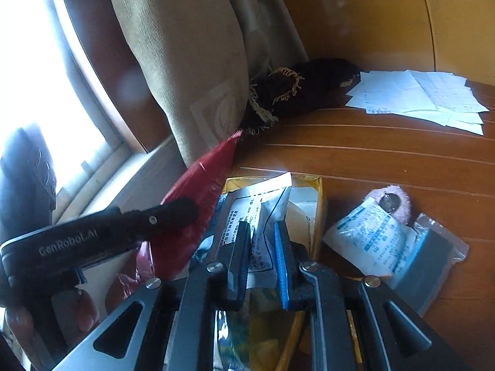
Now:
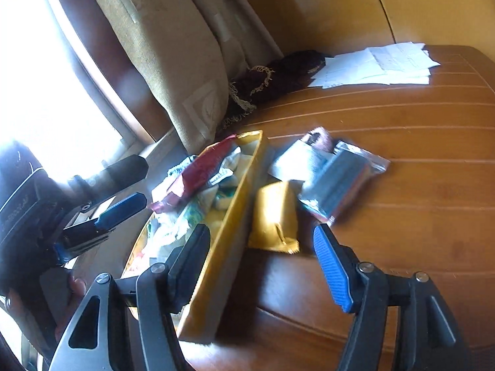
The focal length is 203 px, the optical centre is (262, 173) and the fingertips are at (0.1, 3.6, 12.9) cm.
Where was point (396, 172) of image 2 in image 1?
[474, 259]
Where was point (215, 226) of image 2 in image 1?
[267, 351]
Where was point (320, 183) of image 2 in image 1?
[408, 279]
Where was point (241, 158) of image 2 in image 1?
[289, 215]
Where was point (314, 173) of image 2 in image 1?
[395, 258]
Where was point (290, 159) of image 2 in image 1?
[363, 231]
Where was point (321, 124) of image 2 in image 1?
[377, 170]
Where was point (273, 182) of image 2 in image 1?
[333, 258]
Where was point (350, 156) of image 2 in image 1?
[439, 241]
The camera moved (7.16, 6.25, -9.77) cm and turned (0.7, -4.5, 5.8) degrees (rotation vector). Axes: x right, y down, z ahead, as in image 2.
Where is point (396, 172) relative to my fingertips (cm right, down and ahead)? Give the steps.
Same point in image 1: (474, 259)
Lens distortion: too large to triangulate
Depth ≈ 19.0 cm
Right of the camera ≈ 14.9 cm
Down from the camera ≈ -0.2 cm
From the fingertips = (right, down, depth) - fingertips = (14.9, -0.2, 19.0) - (0.1, 3.6, 12.9) = (14.8, -3.8, 6.1) cm
Would the fingertips close on that exact spot? no
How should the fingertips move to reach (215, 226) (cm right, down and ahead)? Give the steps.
Same point in image 1: (267, 351)
Lens distortion: too large to triangulate
Depth ≈ 20.2 cm
Right of the camera ≈ -4.8 cm
Down from the camera ≈ 5.5 cm
From the fingertips = (right, down, depth) - fingertips = (-4.8, 5.5, 20.2) - (0.1, 3.6, 12.9) = (-4.9, 1.9, 7.3) cm
Would the fingertips close on that exact spot? no
